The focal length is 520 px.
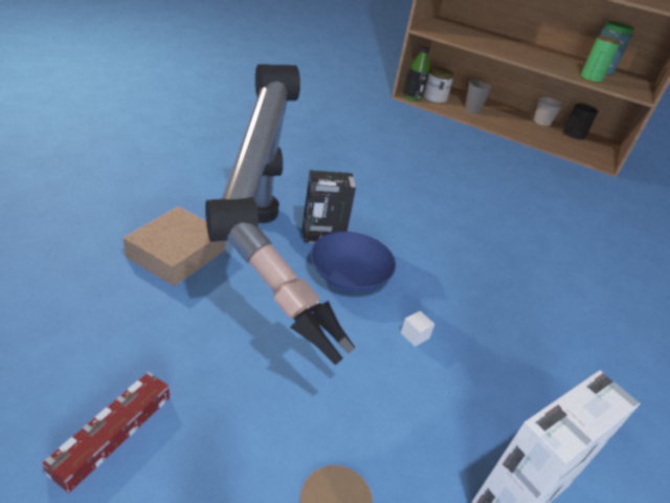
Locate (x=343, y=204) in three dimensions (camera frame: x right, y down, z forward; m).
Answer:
(0.019, -0.099, 1.109)

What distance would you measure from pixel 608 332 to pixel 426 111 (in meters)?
1.042

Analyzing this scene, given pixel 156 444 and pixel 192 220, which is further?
pixel 192 220

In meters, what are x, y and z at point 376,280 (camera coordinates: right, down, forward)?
(0.086, 0.060, 1.086)

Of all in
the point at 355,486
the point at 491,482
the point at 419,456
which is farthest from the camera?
the point at 419,456

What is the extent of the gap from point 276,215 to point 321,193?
6.66 inches

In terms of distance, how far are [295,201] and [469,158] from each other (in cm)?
62.7

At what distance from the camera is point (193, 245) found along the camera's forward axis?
3.353ft

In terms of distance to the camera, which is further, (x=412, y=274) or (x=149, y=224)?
(x=412, y=274)

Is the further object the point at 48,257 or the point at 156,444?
the point at 48,257

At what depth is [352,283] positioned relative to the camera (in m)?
1.076

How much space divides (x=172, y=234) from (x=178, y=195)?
0.726ft

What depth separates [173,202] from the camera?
1.207 metres

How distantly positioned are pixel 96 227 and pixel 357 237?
0.555 m

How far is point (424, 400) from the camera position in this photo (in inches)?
34.62

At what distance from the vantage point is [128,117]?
1.489 meters

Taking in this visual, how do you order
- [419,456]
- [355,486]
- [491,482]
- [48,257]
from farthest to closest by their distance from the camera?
[48,257]
[419,456]
[355,486]
[491,482]

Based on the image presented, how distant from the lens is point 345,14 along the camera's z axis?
2.683 m

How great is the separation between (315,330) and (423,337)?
0.307 meters

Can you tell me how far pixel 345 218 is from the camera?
3.715ft

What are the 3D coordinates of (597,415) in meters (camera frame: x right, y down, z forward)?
(0.320, 0.200, 0.635)

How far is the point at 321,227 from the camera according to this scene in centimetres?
114.2

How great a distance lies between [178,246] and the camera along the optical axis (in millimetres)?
1013
